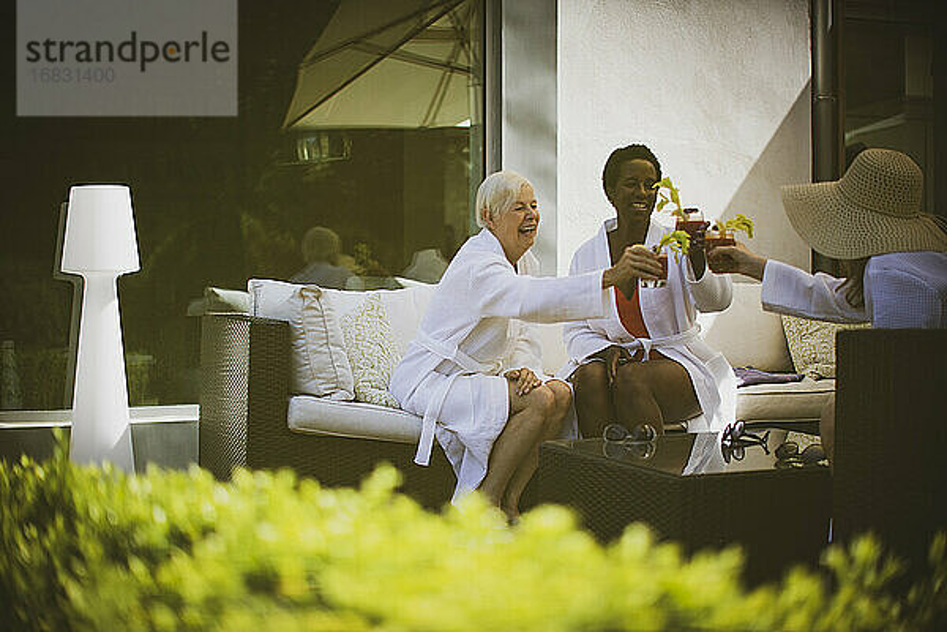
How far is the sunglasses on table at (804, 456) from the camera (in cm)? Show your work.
Edge pixels: (774, 456), (824, 456)
Actual span ~ 13.8 cm
Span in the image = 824 - 774 = 50 px
Focal length ~ 1130 px
Depth = focal length * actual span / span in the image = 1130 * 13.8 / 50 = 311.9 cm
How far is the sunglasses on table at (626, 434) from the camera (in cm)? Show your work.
Edge pixels: (603, 433), (658, 433)
Actual span ~ 15.3 cm
Span in the image = 658 - 603 = 55 px
Depth = focal length * actual span / span in the image = 1130 * 15.3 / 55 = 314.3 cm
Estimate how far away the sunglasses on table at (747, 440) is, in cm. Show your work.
Edge pixels: (720, 441), (768, 441)
Actual span ~ 13.8 cm
Span in the image = 768 - 720 = 48 px
Depth = focal length * actual span / span in the image = 1130 * 13.8 / 48 = 324.9 cm
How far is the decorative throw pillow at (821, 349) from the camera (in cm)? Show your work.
Edge pixels: (782, 327), (869, 327)
Actual span ~ 39.6 cm
Span in the image = 869 - 782 = 87 px
Depth = focal length * actual span / span in the image = 1130 * 39.6 / 87 = 514.3 cm
